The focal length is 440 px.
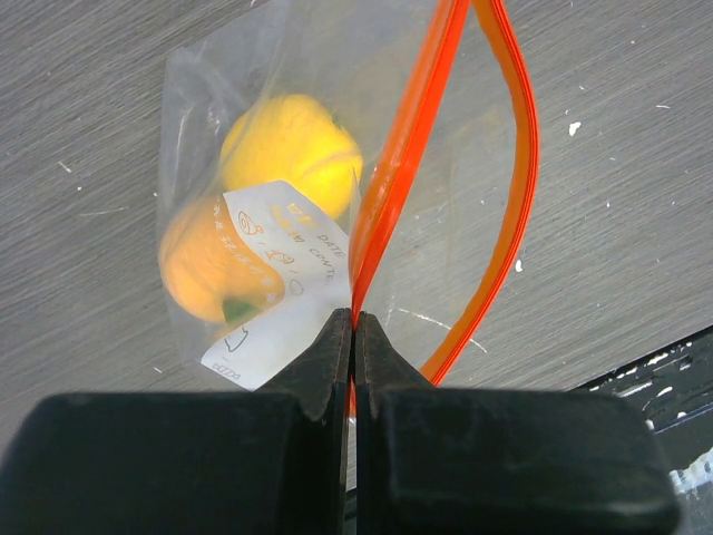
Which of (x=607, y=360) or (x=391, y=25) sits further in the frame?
(x=607, y=360)

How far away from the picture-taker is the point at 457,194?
1.054 feet

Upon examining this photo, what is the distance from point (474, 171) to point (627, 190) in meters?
0.117

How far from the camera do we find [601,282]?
0.336 m

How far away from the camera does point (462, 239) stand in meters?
0.328

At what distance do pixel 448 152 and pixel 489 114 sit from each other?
0.128 feet

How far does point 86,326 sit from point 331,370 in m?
0.321

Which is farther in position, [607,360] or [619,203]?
[607,360]

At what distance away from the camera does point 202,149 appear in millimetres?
311

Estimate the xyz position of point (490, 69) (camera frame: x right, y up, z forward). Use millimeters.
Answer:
(94, 140, 304)

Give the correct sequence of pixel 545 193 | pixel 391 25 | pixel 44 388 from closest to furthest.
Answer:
1. pixel 391 25
2. pixel 545 193
3. pixel 44 388

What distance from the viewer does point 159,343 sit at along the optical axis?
1.120 feet

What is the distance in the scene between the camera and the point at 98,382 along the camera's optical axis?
347 millimetres

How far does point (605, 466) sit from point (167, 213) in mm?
333

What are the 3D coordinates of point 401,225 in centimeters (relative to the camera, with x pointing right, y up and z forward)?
(3.3, 3.3, 32.5)

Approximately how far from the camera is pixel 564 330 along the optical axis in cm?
34.4

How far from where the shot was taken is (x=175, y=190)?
317mm
